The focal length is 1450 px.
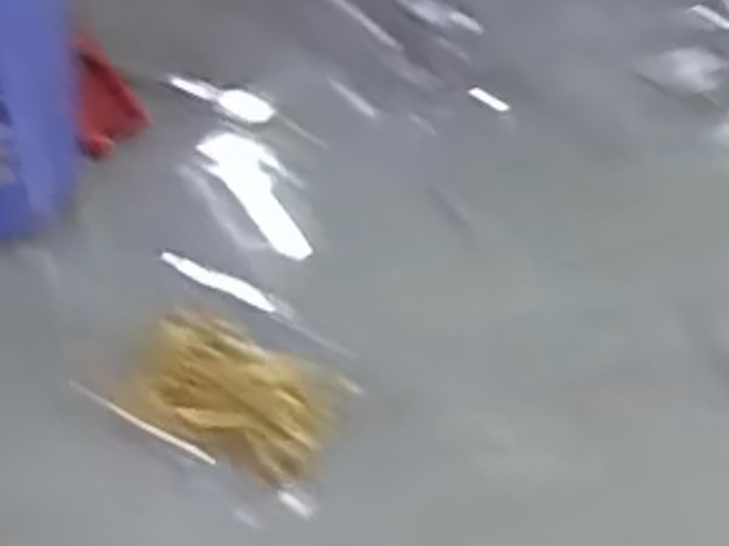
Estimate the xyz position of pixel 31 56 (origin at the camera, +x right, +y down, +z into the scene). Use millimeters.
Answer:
(-115, -75, 500)

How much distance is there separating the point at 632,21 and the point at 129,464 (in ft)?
0.96

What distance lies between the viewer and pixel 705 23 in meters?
0.63

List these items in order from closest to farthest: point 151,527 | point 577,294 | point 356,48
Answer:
point 151,527, point 577,294, point 356,48

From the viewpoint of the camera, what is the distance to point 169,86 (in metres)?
0.59

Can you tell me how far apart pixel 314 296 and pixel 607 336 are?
11.0cm

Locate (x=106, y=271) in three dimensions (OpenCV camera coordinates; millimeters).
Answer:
(-97, 0, 541)

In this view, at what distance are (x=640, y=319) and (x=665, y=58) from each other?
0.14 meters

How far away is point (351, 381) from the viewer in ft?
1.70

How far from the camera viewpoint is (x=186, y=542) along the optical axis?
479 millimetres

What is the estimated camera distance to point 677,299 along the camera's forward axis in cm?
55.9

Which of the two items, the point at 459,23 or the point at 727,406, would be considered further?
the point at 459,23

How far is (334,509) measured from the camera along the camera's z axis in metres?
0.49

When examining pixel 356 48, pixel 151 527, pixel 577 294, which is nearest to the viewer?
pixel 151 527

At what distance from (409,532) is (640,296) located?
140 millimetres

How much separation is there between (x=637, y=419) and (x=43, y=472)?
21.0 centimetres

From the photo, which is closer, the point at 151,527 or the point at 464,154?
the point at 151,527

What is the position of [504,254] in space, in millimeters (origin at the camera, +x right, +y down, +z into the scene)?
(54, -7, 567)

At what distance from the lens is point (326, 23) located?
0.62 metres

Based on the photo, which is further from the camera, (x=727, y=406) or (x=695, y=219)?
(x=695, y=219)

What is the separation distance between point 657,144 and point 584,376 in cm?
12.5

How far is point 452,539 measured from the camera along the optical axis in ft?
1.58

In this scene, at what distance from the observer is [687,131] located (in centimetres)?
61.2
